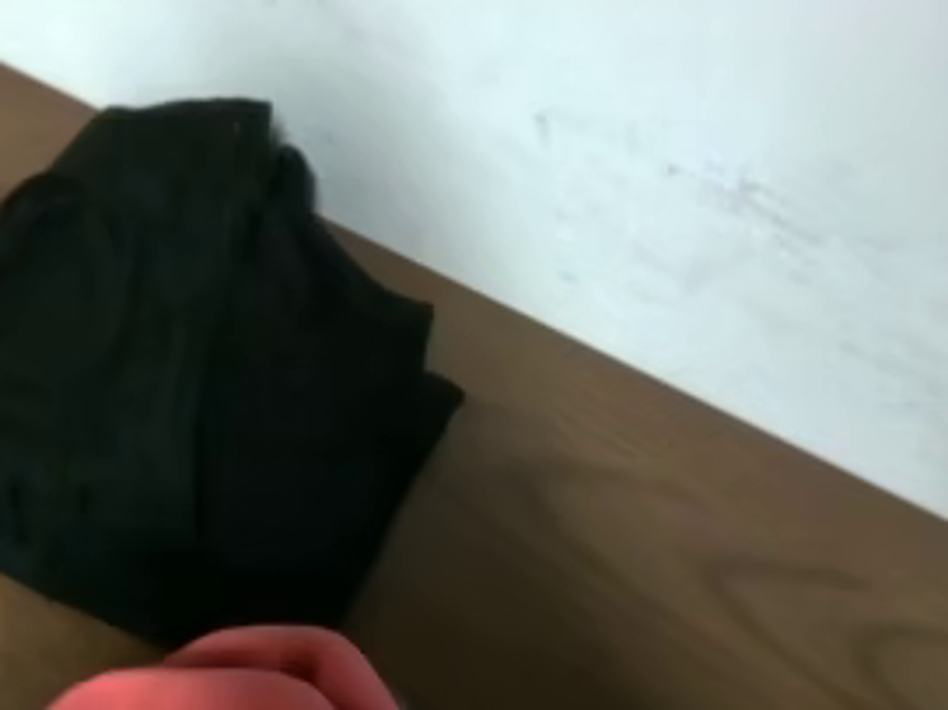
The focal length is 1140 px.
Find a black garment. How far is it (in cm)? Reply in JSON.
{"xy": [159, 431], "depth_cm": 49.4}
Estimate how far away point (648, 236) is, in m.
0.587
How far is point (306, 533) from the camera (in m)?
0.533
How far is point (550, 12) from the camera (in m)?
0.508
